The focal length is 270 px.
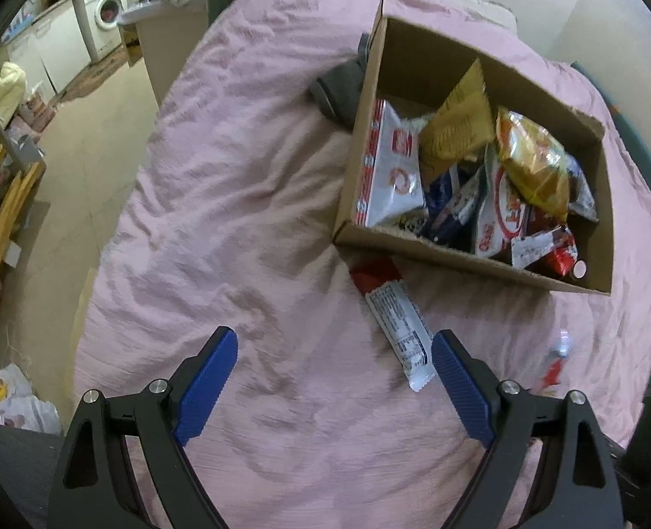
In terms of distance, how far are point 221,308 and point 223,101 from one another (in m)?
0.235

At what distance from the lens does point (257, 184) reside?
0.227 m

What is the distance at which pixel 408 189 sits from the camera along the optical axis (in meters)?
0.158

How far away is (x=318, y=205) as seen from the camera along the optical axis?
22.5 cm

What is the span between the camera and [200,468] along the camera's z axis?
0.131 m

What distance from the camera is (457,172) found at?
0.203 m

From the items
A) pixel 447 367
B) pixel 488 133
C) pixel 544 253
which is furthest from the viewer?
pixel 544 253

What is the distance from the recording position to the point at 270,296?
18.7 centimetres

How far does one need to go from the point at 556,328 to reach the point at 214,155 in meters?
0.412

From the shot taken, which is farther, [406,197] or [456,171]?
[456,171]

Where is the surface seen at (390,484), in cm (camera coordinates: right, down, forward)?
(4.7, 16.5, 14.6)

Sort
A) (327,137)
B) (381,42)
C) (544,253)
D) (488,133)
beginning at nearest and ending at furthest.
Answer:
(488,133), (381,42), (544,253), (327,137)

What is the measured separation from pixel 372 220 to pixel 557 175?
164 mm

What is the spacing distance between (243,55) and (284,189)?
22.4cm

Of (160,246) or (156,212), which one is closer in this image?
(160,246)

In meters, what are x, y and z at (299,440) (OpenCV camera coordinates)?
(-0.019, 0.121, 0.155)

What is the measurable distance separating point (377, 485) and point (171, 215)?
0.279m

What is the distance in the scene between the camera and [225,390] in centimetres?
16.4

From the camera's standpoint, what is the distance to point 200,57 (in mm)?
226

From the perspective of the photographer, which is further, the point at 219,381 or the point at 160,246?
the point at 160,246

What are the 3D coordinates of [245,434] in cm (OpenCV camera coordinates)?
(-5.5, 11.7, 15.2)

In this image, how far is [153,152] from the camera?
0.220m

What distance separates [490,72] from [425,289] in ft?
0.688
